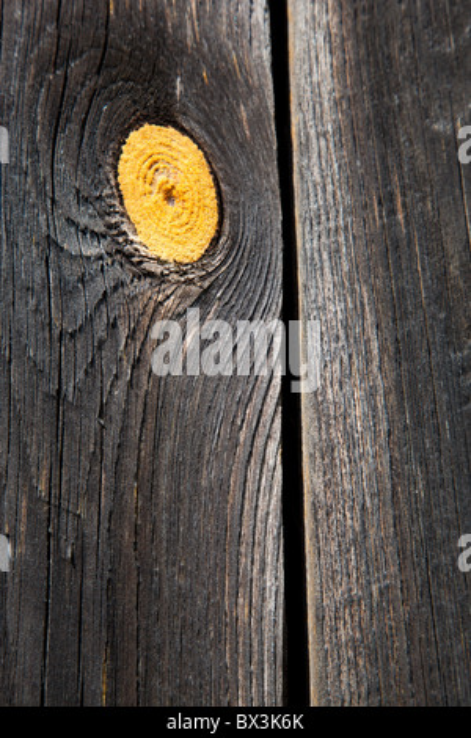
longest side of the yellow knot in wood at x=168, y=193 (millimetres): 35
the yellow knot in wood at x=168, y=193 grip opening (millimetres): 22
